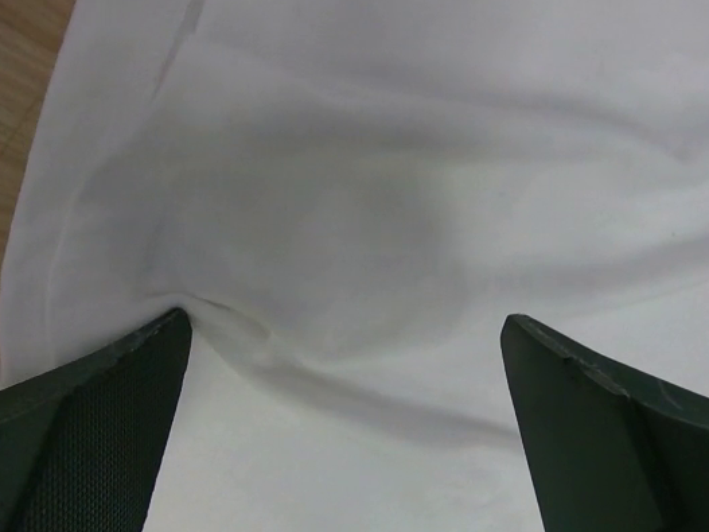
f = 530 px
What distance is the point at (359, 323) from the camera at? 173 mm
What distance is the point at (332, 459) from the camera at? 193 mm
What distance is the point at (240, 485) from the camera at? 183 mm
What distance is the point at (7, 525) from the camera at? 72 mm
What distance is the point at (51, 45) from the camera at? 115 mm
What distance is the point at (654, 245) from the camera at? 205 mm
